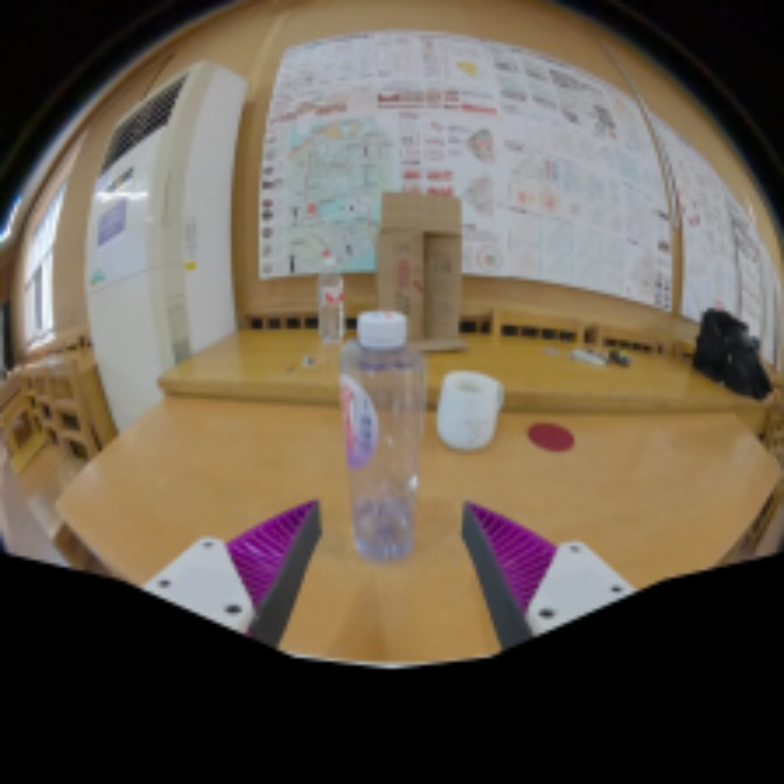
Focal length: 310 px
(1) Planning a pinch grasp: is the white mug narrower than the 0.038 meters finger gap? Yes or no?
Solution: No
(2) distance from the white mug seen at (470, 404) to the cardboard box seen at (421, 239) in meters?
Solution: My estimate is 0.485 meters.
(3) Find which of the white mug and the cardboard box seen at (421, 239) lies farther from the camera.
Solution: The cardboard box is further.
